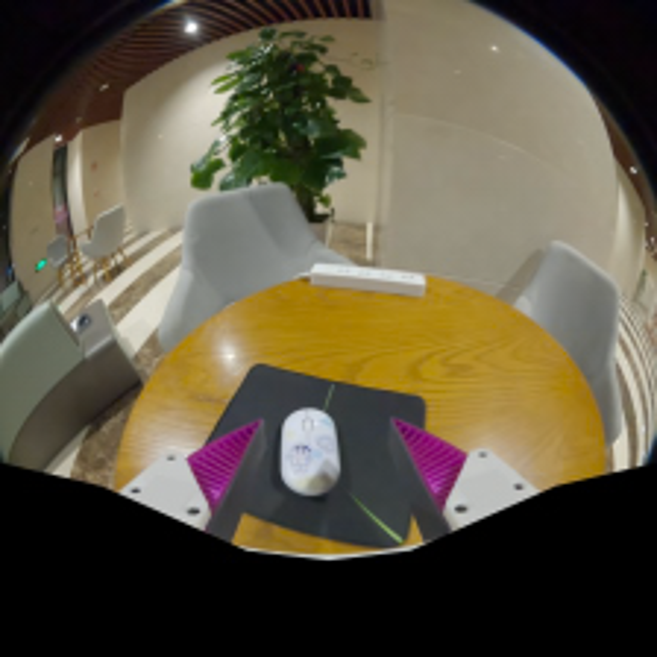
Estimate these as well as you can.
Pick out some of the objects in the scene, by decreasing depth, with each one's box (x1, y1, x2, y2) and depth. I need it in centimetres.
- gray chair: [158, 182, 352, 349], 99.1 cm
- white power strip: [311, 264, 425, 296], 52.4 cm
- white computer mouse: [279, 408, 340, 496], 22.3 cm
- black mouse pad: [208, 364, 425, 548], 21.0 cm

